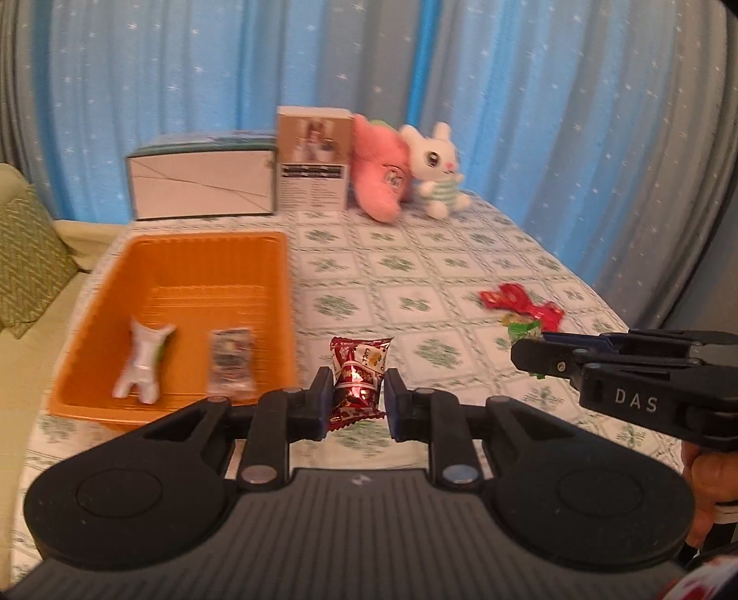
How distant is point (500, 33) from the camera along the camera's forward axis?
613mm

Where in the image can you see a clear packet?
[231,356]

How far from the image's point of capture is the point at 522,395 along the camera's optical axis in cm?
33.4

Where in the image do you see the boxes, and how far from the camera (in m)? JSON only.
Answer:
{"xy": [258, 171], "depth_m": 0.547}

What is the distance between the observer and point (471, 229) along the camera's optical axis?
2.149ft

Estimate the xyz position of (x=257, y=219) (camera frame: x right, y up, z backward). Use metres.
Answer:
(-0.181, 0.127, -0.581)

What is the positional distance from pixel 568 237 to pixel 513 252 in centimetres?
53.1

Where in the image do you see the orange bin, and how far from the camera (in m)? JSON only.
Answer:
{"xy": [282, 296], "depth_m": 0.323}

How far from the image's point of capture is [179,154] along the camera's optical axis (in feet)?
1.621

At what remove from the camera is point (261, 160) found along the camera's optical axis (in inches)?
21.18

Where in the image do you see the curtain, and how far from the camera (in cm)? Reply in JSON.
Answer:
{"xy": [577, 116], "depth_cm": 73.0}

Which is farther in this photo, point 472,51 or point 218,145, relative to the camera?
point 472,51

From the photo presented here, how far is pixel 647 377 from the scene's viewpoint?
0.096 metres

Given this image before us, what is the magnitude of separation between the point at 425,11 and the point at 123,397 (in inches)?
35.23

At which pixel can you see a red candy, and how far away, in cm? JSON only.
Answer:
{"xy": [359, 379], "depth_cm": 14.8}

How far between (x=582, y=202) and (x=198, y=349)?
41.33 inches

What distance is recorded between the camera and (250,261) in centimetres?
41.7

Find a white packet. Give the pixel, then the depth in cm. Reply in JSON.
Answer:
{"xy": [143, 360], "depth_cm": 28.1}

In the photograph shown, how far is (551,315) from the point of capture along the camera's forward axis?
0.394m

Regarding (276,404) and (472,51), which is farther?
(472,51)

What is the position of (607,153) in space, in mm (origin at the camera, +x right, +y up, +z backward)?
(766, 426, -800)

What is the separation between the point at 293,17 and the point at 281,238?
642 millimetres

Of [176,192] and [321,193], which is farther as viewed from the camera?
[321,193]
